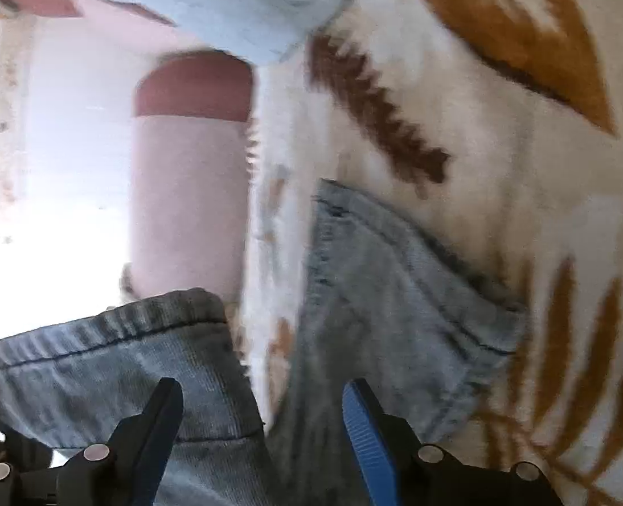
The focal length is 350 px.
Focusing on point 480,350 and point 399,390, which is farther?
point 399,390

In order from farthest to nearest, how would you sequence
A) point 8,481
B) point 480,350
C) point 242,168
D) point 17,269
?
point 17,269 > point 242,168 > point 480,350 > point 8,481

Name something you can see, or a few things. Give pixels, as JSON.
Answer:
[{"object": "jeans", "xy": [202, 398]}]

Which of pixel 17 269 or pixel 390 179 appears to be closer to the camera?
pixel 390 179

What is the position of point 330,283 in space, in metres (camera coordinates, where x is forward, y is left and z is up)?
(0.238, -0.013, -0.020)

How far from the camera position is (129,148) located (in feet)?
2.31

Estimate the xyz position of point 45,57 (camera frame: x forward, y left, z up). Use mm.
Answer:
(537, 575, 485)

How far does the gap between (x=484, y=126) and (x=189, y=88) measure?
47.4cm

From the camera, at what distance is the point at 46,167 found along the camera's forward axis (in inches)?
24.98

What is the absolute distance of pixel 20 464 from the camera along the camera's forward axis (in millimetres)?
149

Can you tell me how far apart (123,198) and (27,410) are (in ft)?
2.35

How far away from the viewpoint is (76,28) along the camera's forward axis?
54.3 centimetres

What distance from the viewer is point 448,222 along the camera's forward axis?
0.485ft

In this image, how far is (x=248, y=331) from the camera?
477mm

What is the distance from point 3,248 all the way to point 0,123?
329 mm

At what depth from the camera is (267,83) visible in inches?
16.30

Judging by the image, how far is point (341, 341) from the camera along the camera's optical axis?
0.729ft

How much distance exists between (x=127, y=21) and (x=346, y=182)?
0.49 m
